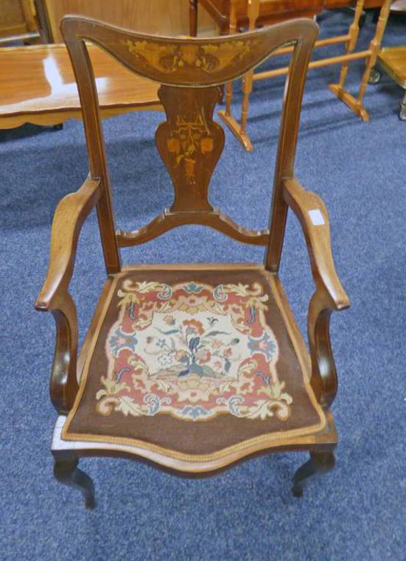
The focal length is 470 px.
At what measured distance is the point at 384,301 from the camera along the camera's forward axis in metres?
1.70

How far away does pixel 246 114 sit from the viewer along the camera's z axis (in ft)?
7.40

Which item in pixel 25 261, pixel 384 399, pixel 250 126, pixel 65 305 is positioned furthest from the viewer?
pixel 250 126

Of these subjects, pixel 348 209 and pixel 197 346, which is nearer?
pixel 197 346

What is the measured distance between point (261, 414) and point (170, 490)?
0.48 m

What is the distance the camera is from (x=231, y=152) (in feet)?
7.61

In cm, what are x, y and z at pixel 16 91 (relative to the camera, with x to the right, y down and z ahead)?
(-75, -76, 190)

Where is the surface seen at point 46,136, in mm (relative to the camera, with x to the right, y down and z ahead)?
(-802, -738, 2399)

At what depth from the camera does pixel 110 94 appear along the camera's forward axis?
6.12 ft

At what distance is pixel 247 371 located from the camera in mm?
1010

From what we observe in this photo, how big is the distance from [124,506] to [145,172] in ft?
4.80

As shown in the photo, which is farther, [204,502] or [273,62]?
[273,62]

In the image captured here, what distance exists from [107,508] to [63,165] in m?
1.56

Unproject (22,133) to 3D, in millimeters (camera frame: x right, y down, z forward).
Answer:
(-923, -750, 2401)

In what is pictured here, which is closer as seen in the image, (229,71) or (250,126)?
(229,71)

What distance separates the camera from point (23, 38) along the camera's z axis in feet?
8.83

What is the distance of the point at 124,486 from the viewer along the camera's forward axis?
4.13ft

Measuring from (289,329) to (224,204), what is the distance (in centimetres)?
108

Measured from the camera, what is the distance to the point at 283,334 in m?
1.07

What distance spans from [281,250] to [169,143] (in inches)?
15.2

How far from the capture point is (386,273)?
180cm

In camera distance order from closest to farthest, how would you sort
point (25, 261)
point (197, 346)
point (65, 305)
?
point (65, 305) < point (197, 346) < point (25, 261)

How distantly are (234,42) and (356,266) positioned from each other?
1.14 m
